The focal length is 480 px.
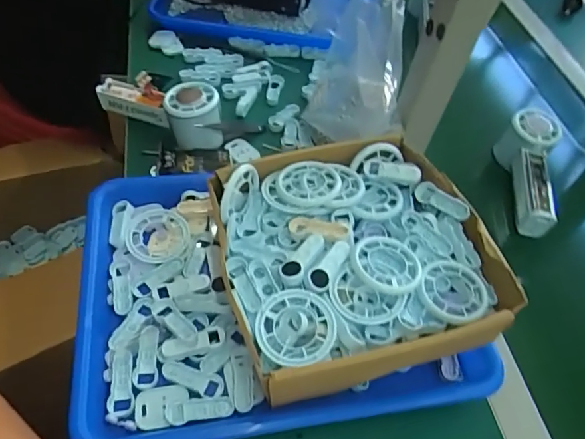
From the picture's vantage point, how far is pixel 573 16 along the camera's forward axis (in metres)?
0.812

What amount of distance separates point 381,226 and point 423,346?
0.380 feet

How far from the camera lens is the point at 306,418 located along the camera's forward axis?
35.0 cm

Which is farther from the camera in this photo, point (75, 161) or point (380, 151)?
point (75, 161)

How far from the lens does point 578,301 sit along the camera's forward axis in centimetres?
80.7

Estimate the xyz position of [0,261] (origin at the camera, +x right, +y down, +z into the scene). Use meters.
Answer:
(-0.517, 0.074, 0.845)

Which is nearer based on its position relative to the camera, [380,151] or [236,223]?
[236,223]

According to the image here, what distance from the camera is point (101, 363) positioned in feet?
1.239

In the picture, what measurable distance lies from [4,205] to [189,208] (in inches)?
19.59

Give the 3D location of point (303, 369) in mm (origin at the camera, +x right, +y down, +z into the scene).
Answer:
(7, 100, 318)

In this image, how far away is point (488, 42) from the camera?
75.9 centimetres

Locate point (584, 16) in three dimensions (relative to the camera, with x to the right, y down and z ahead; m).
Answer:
(0.493, -0.342, 0.806)

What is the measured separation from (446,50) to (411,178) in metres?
0.127

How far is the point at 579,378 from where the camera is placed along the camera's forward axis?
796 mm

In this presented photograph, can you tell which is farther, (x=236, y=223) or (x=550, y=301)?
(x=550, y=301)

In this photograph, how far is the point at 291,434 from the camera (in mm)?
367

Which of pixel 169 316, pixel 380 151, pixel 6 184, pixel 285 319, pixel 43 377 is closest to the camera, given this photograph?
pixel 285 319

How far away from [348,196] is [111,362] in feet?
0.777

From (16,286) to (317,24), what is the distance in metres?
0.568

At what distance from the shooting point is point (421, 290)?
0.368 metres

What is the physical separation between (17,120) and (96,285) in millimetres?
688

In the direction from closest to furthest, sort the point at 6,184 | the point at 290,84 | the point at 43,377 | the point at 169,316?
the point at 169,316 → the point at 43,377 → the point at 290,84 → the point at 6,184

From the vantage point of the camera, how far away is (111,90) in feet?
1.795
